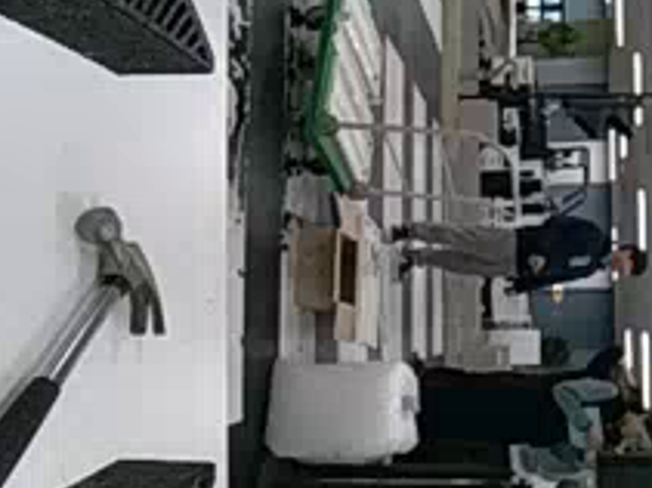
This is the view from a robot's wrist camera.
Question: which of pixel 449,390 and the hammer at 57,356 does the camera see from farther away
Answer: pixel 449,390

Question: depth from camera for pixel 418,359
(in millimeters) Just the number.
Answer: 5538

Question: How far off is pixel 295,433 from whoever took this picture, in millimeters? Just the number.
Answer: 2466

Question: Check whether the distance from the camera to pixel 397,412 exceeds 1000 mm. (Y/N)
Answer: Y

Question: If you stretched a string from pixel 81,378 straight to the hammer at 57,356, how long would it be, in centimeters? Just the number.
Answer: 3.9

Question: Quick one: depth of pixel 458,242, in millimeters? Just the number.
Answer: 4749

